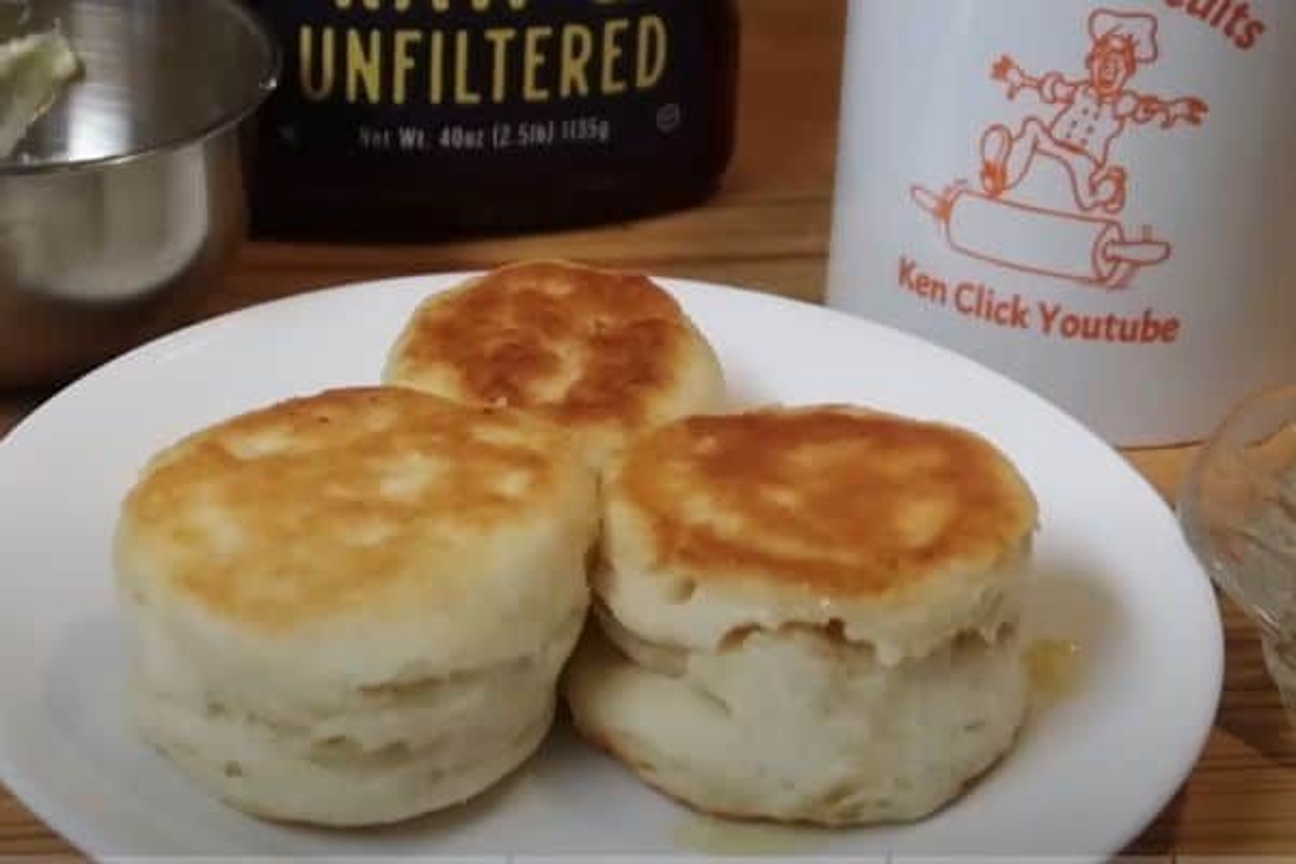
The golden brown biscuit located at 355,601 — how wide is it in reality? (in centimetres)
7
